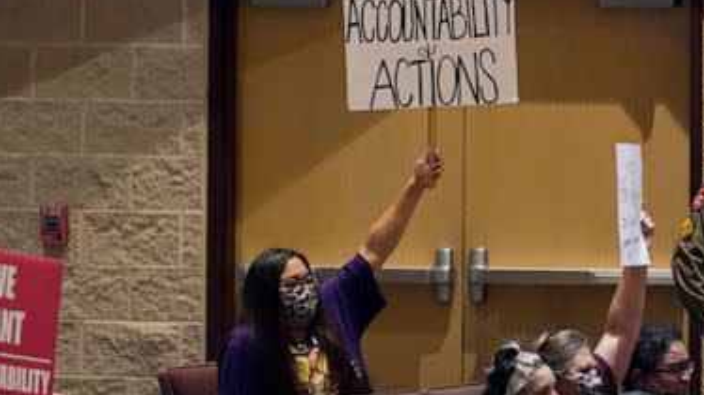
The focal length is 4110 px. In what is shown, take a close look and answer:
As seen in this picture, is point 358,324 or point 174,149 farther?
point 174,149

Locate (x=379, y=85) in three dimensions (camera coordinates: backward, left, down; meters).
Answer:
(-15.79, -0.10, -0.43)

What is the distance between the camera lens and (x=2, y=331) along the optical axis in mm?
12154

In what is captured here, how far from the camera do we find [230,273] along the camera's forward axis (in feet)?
59.2

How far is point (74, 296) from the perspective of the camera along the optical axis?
17.9 m

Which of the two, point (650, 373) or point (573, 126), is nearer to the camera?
point (650, 373)

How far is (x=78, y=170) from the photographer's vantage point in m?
17.8

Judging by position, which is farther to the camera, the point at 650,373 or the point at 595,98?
the point at 595,98

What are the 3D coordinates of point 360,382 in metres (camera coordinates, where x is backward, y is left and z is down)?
(-14.74, -0.03, 0.66)

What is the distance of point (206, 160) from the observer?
58.5ft

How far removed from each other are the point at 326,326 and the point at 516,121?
366 cm

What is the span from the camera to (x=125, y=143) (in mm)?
17784

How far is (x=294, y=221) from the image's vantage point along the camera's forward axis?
59.4 ft

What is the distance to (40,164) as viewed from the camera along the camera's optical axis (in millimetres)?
17834

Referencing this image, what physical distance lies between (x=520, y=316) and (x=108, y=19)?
2.22 meters

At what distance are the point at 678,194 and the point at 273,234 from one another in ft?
5.87

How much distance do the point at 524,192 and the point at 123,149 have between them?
1770 mm

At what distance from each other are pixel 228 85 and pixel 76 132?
0.72m

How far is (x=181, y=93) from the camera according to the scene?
1779 cm

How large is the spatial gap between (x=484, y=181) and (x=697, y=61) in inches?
42.9

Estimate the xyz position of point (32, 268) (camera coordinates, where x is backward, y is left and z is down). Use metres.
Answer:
(-12.14, 0.94, 0.21)
